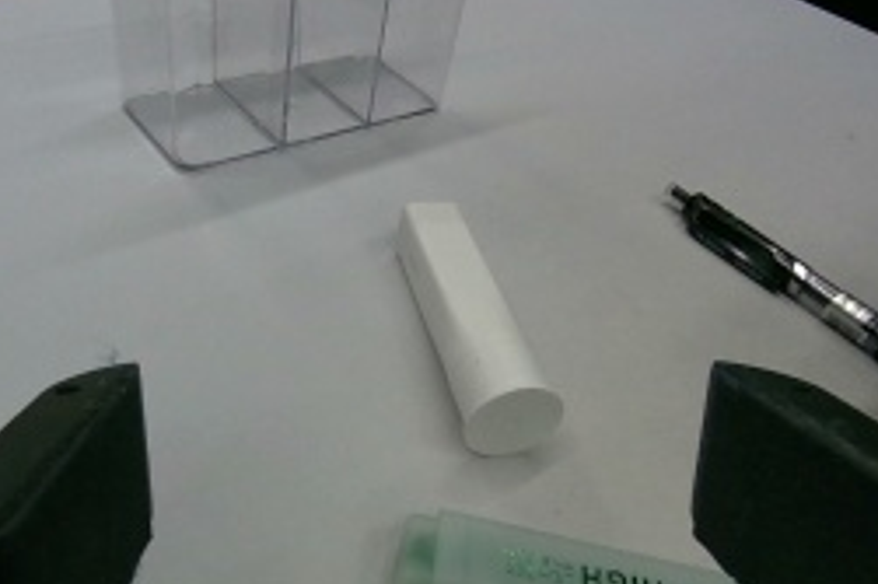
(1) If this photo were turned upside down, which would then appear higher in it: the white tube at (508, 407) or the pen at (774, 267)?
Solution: the white tube
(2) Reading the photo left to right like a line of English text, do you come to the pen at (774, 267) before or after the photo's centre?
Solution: after
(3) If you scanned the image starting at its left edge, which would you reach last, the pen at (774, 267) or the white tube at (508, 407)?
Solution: the pen
